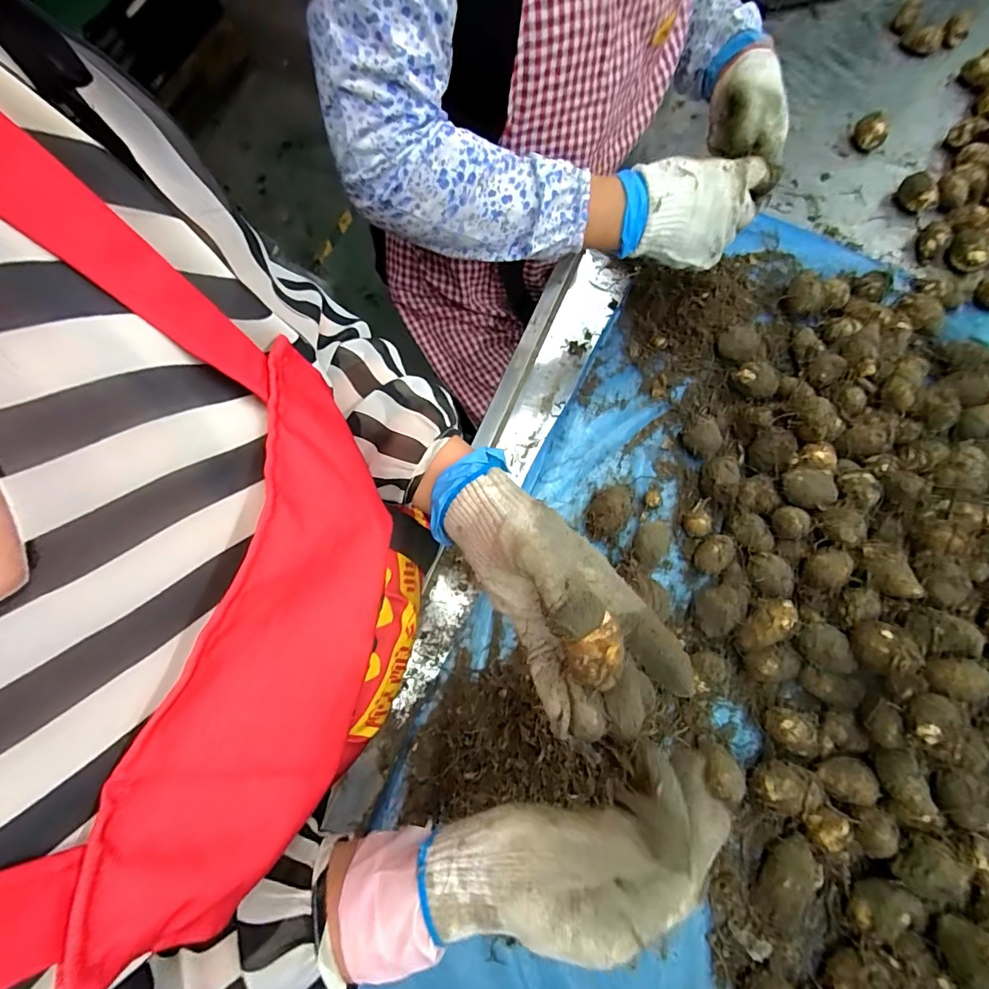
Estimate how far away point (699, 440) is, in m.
0.502
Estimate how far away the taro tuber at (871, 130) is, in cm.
66.4
